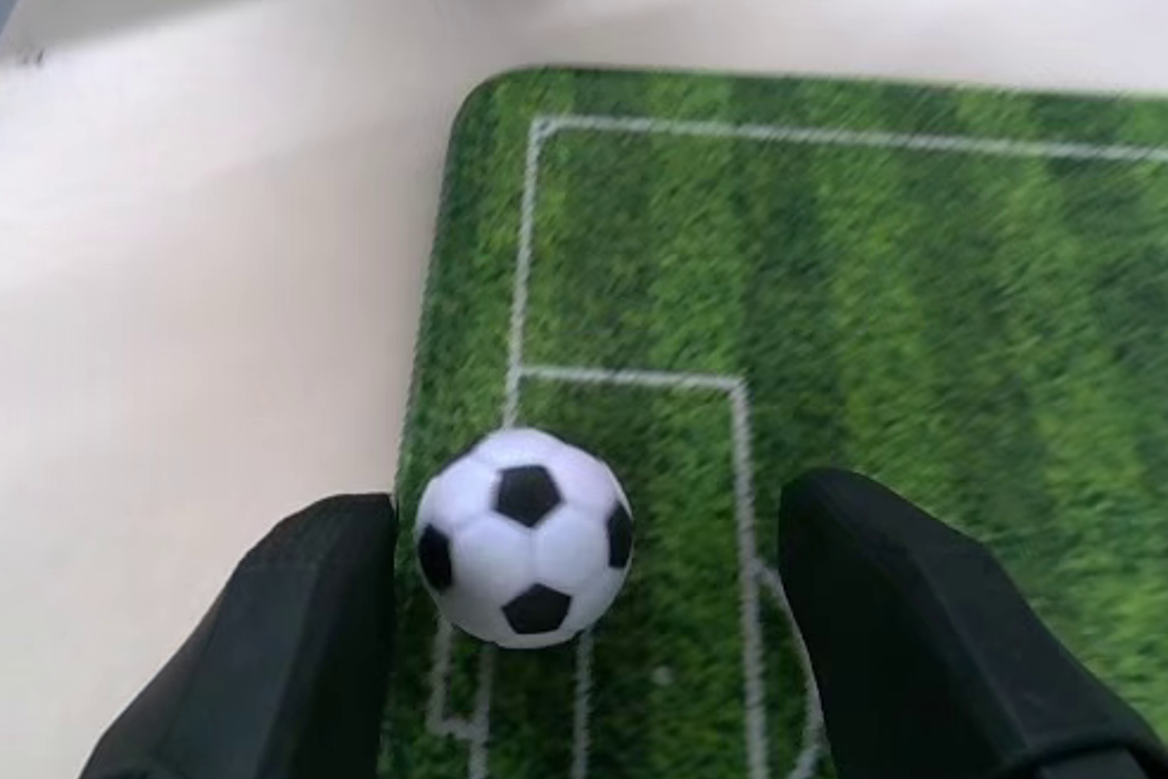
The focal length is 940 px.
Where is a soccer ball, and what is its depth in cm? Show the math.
Location: (525, 535)
Opposite edges: (423, 496), (622, 586)
Size in the image = √((622 − 423)² + (586 − 496)²) = 218 px
Actual size ≈ 2.3 cm
Depth = focal length × actual size / size in the image = 940 × 2.3 / 218 = 9.9 cm
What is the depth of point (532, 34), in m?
0.17
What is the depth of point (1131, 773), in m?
0.06
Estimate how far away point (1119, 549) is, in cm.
11.7
